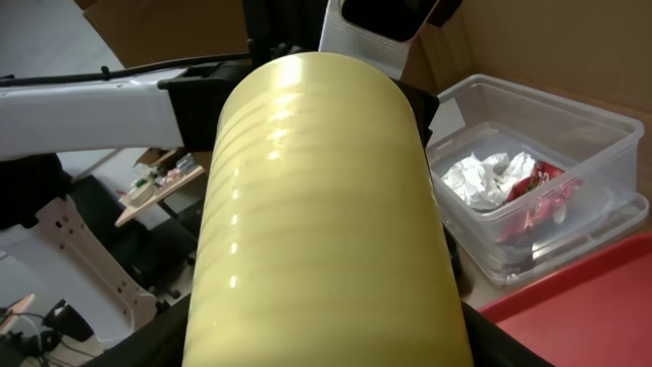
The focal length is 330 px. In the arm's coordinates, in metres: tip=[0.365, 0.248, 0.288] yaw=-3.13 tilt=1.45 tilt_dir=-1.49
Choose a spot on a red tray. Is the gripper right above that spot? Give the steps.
Red tray: pixel (578, 316)
Spot straight below the gripper: (321, 304)
Offset right in the image: about 0.122 m
Offset up in the image: about 0.139 m (as if seen from straight overhead; perspective puts the point's pixel below the landing spot)
Image right, in the arm's axes = (cos(yaw), sin(yaw)) = (cos(-3.13), sin(-3.13)) = (-1.000, -0.012)
Image up, in the arm's axes = (-sin(yaw), cos(yaw)) = (0.012, -1.000)
Move = offset right * image right + offset up * image up = 0.122 * (-1.000, -0.012) + 0.139 * (0.012, -1.000) = (-0.120, -0.140) m
Target = tip + move = (0.365, 0.248) + (-0.120, -0.140) = (0.245, 0.108) m
Distance to move = sqrt((-0.120)^2 + (-0.140)^2) = 0.184 m
Lined up (within 0.02 m)? 0.184 >= 0.02, so no
